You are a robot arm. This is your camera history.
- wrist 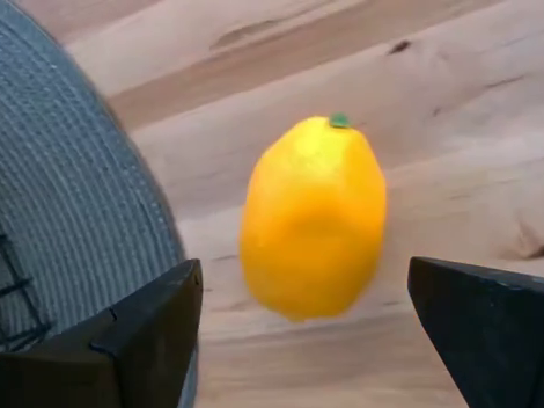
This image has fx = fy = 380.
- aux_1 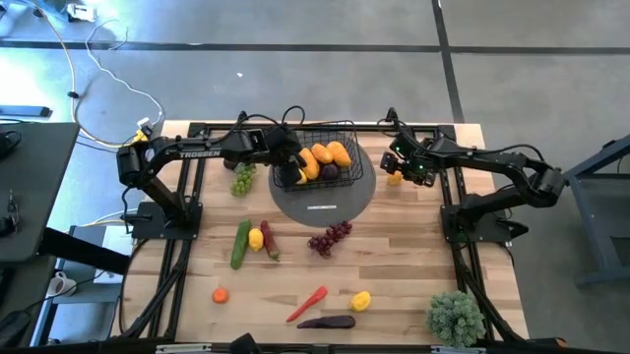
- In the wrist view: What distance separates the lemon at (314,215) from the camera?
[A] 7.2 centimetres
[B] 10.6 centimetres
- B
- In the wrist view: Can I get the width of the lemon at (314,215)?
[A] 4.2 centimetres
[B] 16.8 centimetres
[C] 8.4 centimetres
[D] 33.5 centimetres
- A
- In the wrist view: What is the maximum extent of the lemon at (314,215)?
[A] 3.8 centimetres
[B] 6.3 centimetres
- B
